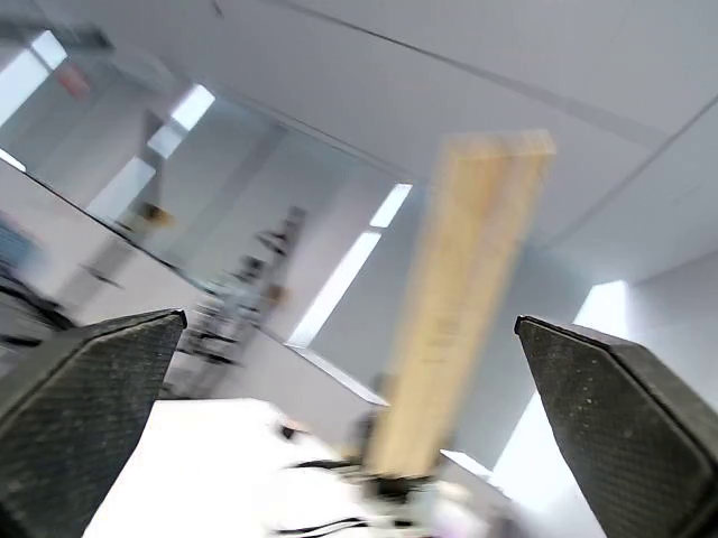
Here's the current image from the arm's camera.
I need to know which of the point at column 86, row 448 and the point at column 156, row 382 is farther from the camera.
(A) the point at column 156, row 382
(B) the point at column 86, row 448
(A) the point at column 156, row 382
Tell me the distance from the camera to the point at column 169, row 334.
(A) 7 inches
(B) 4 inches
(B) 4 inches
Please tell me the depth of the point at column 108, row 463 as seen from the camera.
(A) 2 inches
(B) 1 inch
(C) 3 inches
(C) 3 inches
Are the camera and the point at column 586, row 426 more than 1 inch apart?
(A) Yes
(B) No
(A) Yes
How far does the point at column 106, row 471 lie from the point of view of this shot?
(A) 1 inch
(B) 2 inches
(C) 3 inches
(C) 3 inches
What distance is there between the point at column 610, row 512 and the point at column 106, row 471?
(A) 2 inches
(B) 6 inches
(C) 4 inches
(C) 4 inches
